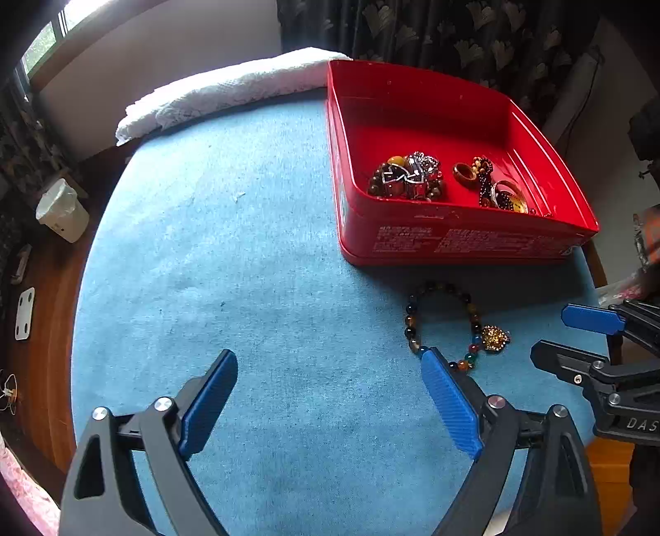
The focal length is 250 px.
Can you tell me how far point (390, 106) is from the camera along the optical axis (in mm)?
259

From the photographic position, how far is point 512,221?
0.126m

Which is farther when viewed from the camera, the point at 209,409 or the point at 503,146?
the point at 503,146

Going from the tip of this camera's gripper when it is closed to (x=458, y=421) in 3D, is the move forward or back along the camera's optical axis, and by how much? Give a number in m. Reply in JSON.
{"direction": "back", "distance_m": 0.062}

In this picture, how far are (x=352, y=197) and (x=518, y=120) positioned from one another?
30.3cm

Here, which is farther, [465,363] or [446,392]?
[465,363]

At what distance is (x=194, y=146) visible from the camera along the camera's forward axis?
22.9cm

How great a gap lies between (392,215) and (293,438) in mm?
139

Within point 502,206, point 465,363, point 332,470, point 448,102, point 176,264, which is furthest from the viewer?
point 448,102

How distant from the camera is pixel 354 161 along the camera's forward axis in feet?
0.718

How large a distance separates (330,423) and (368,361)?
0.046 metres

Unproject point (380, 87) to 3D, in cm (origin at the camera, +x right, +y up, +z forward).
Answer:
(6.2, 23.1, 23.4)

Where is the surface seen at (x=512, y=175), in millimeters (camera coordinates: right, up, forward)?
(228, 131, 235)

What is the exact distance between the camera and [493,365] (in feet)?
0.489

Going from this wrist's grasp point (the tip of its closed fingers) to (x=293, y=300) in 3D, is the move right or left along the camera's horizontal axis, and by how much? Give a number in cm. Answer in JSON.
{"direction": "left", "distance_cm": 2.3}

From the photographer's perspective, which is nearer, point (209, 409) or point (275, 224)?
point (209, 409)

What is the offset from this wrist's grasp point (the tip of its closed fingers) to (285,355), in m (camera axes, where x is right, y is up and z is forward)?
(-0.027, -0.012, 0.020)

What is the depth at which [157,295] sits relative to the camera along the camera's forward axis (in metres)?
0.161

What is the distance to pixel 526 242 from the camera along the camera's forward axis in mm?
149

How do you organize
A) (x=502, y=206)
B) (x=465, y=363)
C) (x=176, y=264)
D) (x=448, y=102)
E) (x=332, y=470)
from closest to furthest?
(x=332, y=470) < (x=465, y=363) < (x=176, y=264) < (x=502, y=206) < (x=448, y=102)

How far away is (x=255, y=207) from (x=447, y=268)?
0.159 metres

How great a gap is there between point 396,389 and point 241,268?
13.3 centimetres

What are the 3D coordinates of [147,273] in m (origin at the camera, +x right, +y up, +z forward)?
(-0.149, 0.006, 0.168)

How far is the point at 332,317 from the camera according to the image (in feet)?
0.530

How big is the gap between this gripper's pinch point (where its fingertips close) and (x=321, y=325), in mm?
30

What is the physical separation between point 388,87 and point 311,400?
0.328 m

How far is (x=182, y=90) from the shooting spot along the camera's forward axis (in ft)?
0.757
